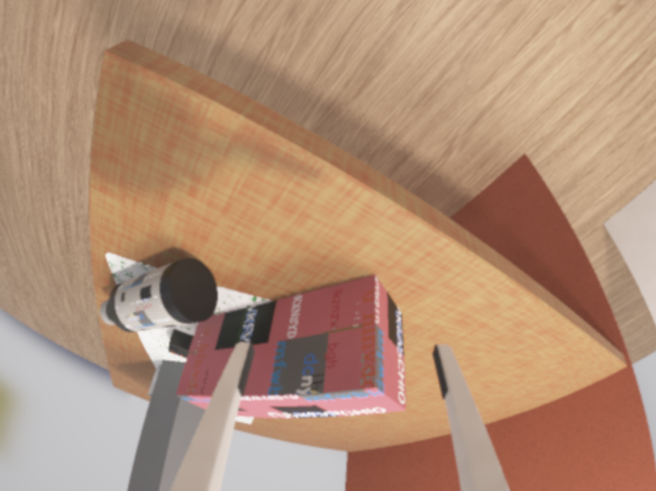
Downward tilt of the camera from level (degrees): 43
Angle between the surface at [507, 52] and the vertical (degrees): 90
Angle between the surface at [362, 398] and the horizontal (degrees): 0
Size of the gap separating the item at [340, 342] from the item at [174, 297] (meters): 0.04
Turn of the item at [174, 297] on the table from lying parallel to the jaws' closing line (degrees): 25
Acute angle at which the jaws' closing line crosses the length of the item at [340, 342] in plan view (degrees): 28
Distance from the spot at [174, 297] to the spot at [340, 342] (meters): 0.13
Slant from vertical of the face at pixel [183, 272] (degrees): 0
